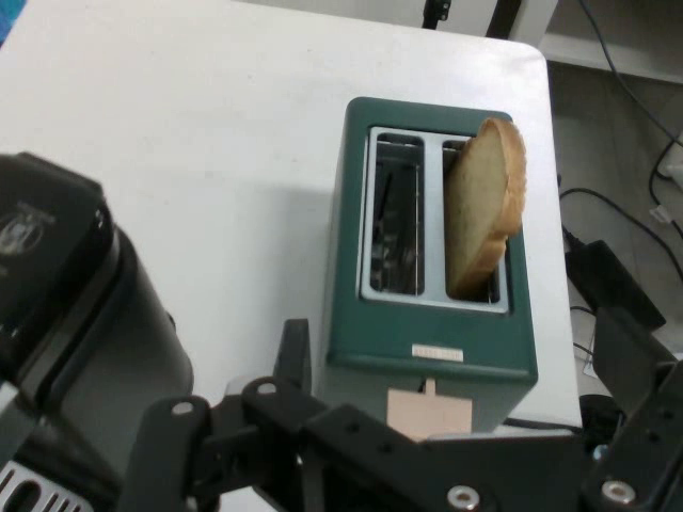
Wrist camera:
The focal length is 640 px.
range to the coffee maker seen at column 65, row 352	12 inches
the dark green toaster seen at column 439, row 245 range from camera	16 inches
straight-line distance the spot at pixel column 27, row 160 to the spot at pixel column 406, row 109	11 inches
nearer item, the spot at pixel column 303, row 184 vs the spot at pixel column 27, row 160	the spot at pixel column 27, row 160
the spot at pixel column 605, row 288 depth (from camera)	48 inches
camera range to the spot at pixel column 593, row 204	55 inches
